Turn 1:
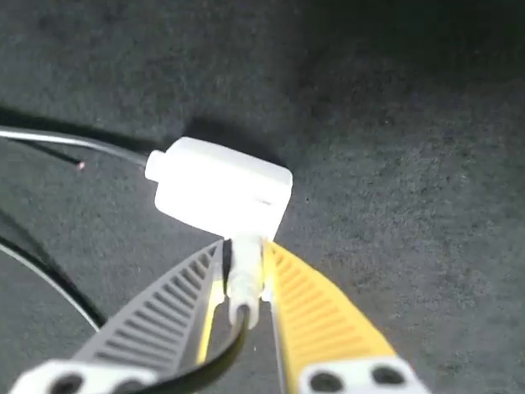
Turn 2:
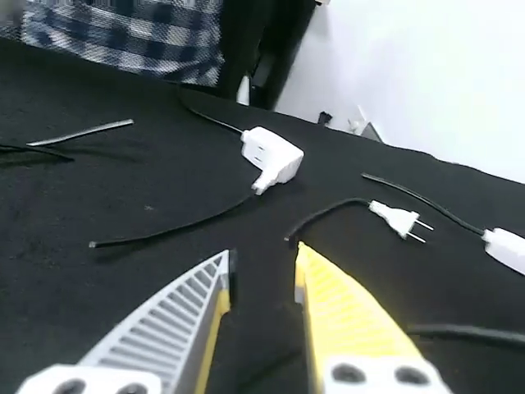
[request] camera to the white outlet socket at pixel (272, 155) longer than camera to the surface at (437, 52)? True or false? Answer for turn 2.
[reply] False.
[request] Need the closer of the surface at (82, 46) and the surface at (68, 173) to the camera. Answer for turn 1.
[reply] The surface at (82, 46) is in front.
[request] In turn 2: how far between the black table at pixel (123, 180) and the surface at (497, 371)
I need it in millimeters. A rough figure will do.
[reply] Looks like 280 mm.
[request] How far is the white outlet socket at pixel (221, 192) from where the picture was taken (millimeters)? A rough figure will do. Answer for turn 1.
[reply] Maybe 149 mm.
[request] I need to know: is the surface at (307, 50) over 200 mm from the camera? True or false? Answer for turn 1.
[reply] False.
